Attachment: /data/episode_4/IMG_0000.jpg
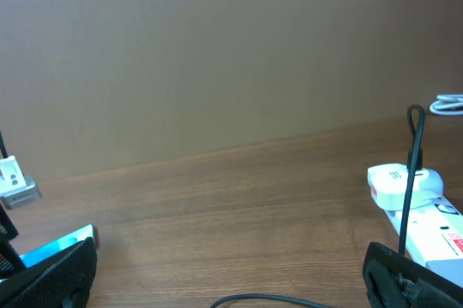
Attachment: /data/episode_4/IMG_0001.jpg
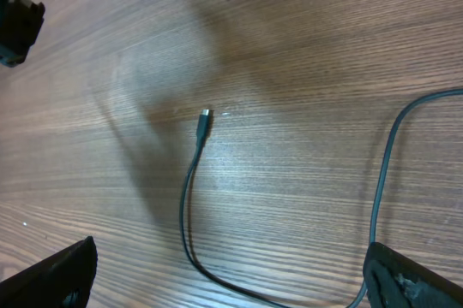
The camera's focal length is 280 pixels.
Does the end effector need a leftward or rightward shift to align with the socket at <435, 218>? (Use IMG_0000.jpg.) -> right
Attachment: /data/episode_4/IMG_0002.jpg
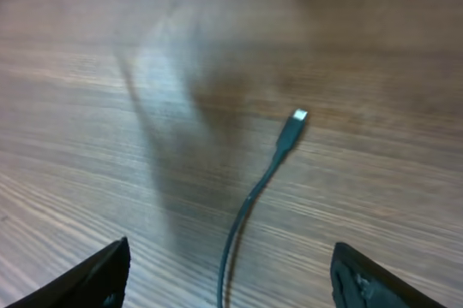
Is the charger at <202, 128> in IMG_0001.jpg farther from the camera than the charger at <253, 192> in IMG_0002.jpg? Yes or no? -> Yes
